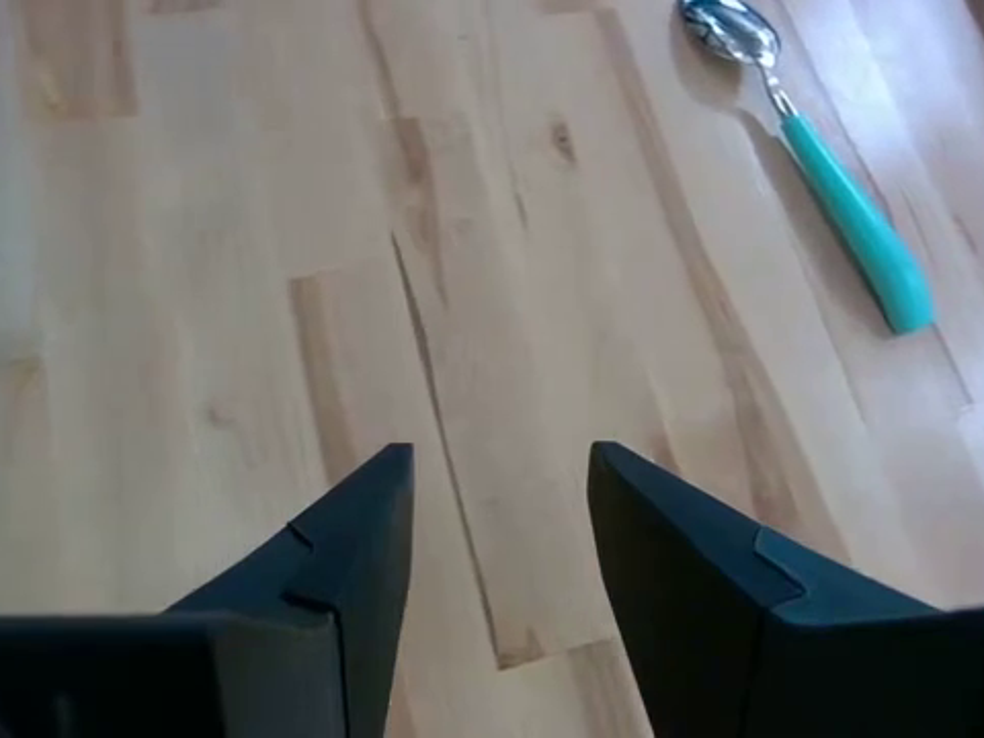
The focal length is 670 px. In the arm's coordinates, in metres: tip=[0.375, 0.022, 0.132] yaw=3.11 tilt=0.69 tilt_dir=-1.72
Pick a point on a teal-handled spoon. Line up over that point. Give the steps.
Teal-handled spoon: at (736, 33)
Going straight down, the gripper lands at: (447, 544)
Gap right in the image ≈ 0.134 m
Gap up in the image ≈ 0.231 m
Image right, in the arm's axes = (cos(yaw), sin(yaw)) = (cos(3.11), sin(3.11)) = (-1.000, 0.032)
Image up, in the arm's axes = (-sin(yaw), cos(yaw)) = (-0.032, -1.000)
Move = gap right × image right + gap up × image up = 0.134 × (-1.000, 0.032) + 0.231 × (-0.032, -1.000) = (-0.141, -0.227) m
New position = tip + move = (0.375, 0.022) + (-0.141, -0.227) = (0.234, -0.205) m
Length of the move = √((-0.141)² + (-0.227)²) = 0.267 m
Lined up to begin with (within 0.02 m)? 0.267 ≥ 0.02, so no
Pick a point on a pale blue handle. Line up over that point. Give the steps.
Pale blue handle: at (896, 277)
Going straight down, the gripper lands at: (447, 544)
Gap right in the image ≈ 0.193 m
Gap up in the image ≈ 0.111 m
Image right, in the arm's axes = (cos(yaw), sin(yaw)) = (cos(3.11), sin(3.11)) = (-1.000, 0.032)
Image up, in the arm's axes = (-sin(yaw), cos(yaw)) = (-0.032, -1.000)
Move = gap right × image right + gap up × image up = 0.193 × (-1.000, 0.032) + 0.111 × (-0.032, -1.000) = (-0.197, -0.105) m
New position = tip + move = (0.375, 0.022) + (-0.197, -0.105) = (0.178, -0.083) m
Length of the move = √((-0.197)² + (-0.105)²) = 0.223 m
Lined up to begin with (within 0.02 m)? 0.223 ≥ 0.02, so no
